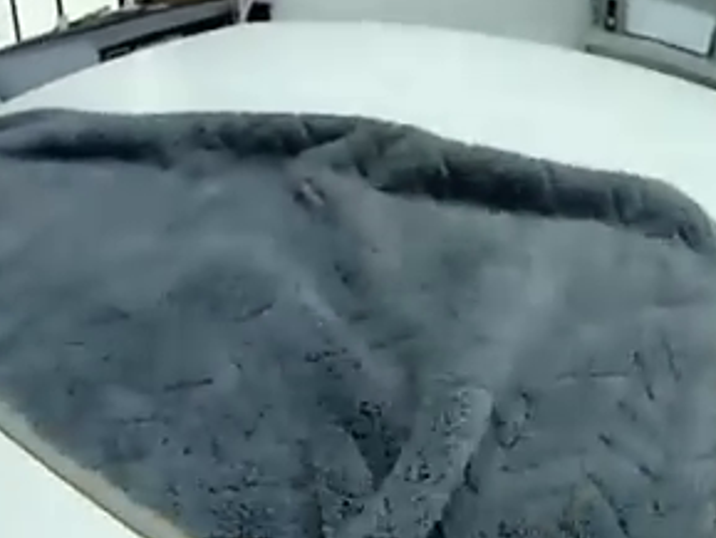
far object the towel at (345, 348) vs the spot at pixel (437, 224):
The spot at pixel (437, 224)
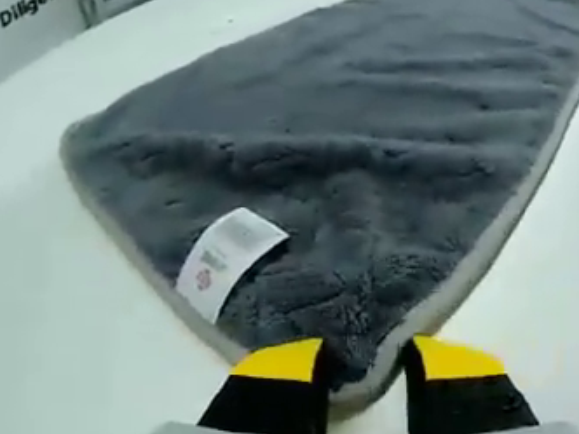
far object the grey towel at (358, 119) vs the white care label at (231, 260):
The grey towel
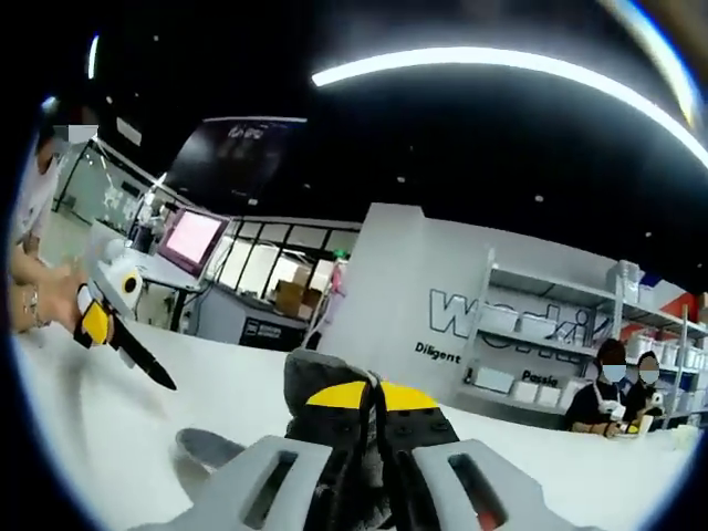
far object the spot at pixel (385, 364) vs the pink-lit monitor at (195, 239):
The spot at pixel (385, 364)
